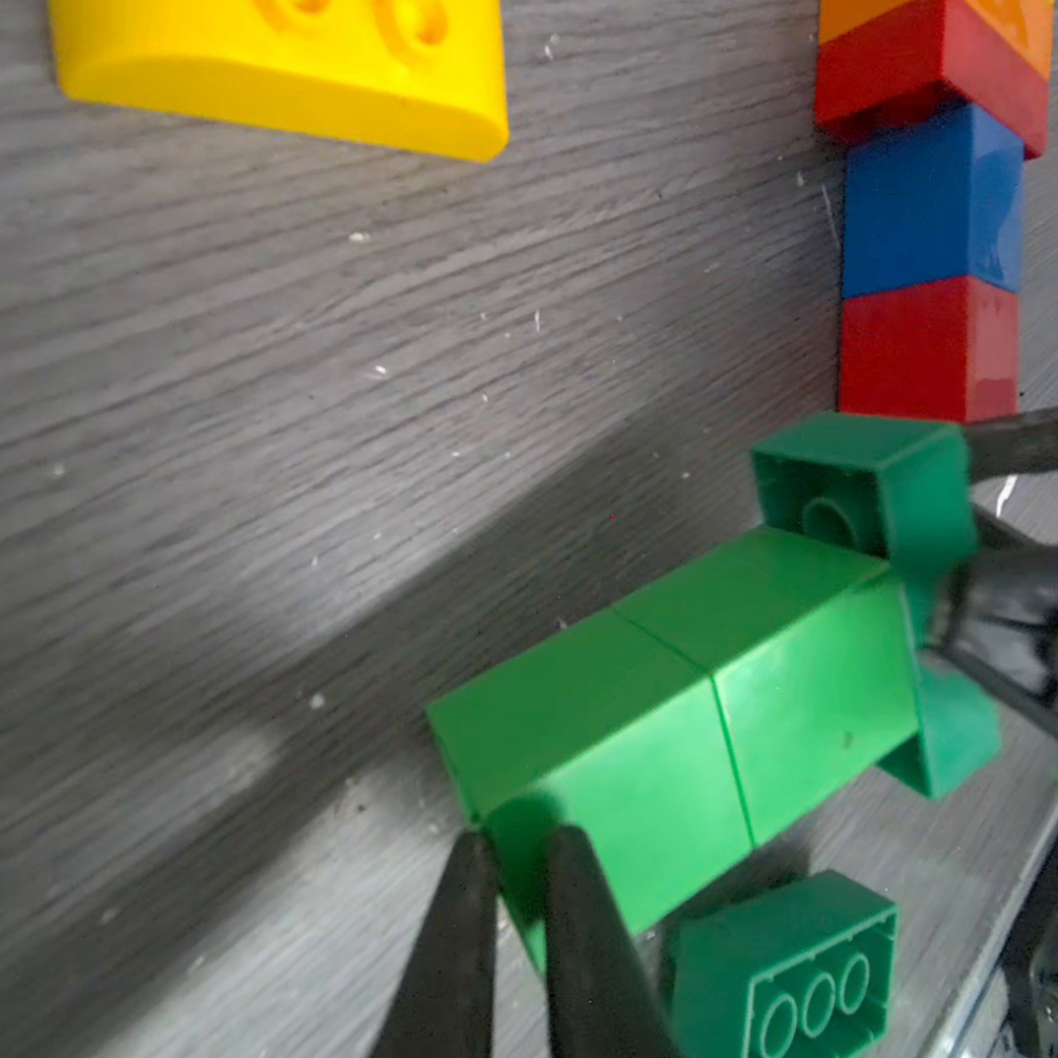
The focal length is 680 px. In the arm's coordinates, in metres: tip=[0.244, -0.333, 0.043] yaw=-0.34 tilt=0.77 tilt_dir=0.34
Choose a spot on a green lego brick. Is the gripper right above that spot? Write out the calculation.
Green lego brick: at (779, 613)
Going straight down, the gripper lands at: (426, 808)
Gap right in the image ≈ 0.039 m
Gap up in the image ≈ 0.032 m
Image right, in the arm's axes = (cos(yaw), sin(yaw)) = (cos(-0.34), sin(-0.34)) = (0.943, -0.333)
Image up, in the arm's axes = (-sin(yaw), cos(yaw)) = (0.333, 0.943)
Move = gap right · image right + gap up · image up = 0.039 · (0.943, -0.333) + 0.032 · (0.333, 0.943) = (0.047, 0.017) m
New position = tip + move = (0.244, -0.333) + (0.047, 0.017) = (0.291, -0.316) m
Length of the move = √(0.047² + 0.017²) = 0.050 m
Lined up (within 0.02 m)? 0.050 ≥ 0.02, so no
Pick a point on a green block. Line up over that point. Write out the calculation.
Green block: at (779, 1006)
Going straight down, the gripper lands at: (426, 808)
Gap right in the image ≈ 0.079 m
Gap up in the image ≈ -0.058 m
Image right, in the arm's axes = (cos(yaw), sin(yaw)) = (cos(-0.34), sin(-0.34)) = (0.943, -0.333)
Image up, in the arm's axes = (-sin(yaw), cos(yaw)) = (0.333, 0.943)
Move = gap right · image right + gap up · image up = 0.079 · (0.943, -0.333) + (-0.058) · (0.333, 0.943) = (0.055, -0.081) m
New position = tip + move = (0.244, -0.333) + (0.055, -0.081) = (0.299, -0.414) m
Length of the move = √(0.055² + (-0.081)²) = 0.098 m
Lined up before the move (within 0.02 m)? 0.098 ≥ 0.02, so no
